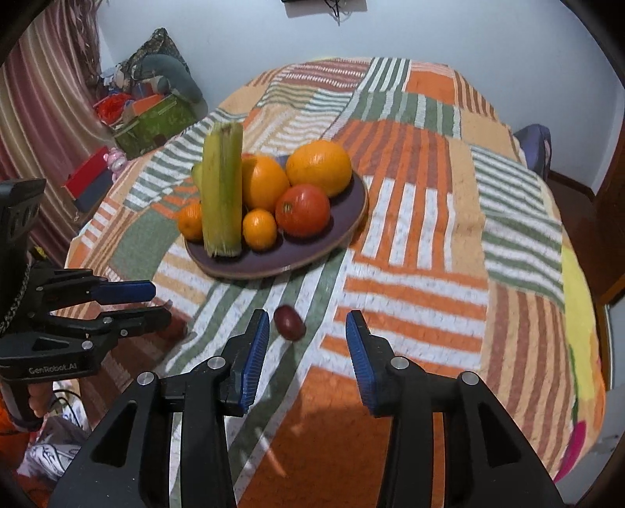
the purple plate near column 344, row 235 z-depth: 18.8 centimeters
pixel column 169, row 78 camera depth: 102.5 centimeters
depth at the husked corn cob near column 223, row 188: 17.5 centimeters
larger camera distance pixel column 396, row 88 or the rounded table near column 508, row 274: pixel column 396, row 88
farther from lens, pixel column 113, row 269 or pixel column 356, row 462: pixel column 113, row 269
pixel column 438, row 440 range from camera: 10.1 centimeters
